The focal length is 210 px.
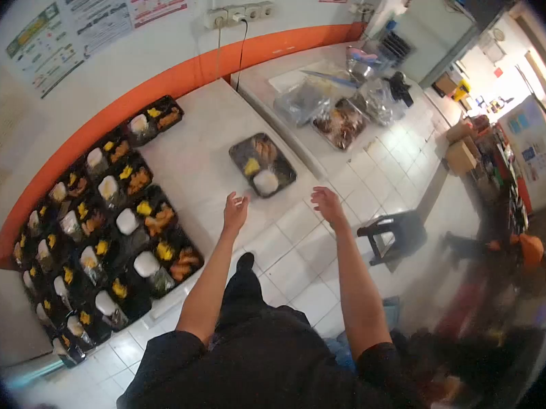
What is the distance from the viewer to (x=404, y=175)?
6.715 feet

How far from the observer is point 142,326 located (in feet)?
1.793

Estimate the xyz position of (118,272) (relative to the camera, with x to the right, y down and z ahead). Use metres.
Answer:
(-0.536, 0.241, 0.557)

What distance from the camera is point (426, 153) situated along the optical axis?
2.293 metres

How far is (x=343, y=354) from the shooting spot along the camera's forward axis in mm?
371

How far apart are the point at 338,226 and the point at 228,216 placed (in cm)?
29.7

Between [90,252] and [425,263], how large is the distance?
2552 mm

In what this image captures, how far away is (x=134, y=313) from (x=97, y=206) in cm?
41.6

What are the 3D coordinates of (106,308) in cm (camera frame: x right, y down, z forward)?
(-57.9, 37.1, 49.6)

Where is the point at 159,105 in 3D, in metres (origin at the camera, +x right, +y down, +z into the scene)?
(-0.481, -0.419, 0.731)

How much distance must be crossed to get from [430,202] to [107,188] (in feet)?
9.389

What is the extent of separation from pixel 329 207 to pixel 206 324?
410 millimetres

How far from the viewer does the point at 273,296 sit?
1.478m

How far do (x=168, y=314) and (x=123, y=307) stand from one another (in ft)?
0.592

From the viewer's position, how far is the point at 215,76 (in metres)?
0.905

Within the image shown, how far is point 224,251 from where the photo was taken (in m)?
0.513

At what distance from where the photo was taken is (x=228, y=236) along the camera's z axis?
53.3 cm

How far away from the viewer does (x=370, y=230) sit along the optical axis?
5.564ft
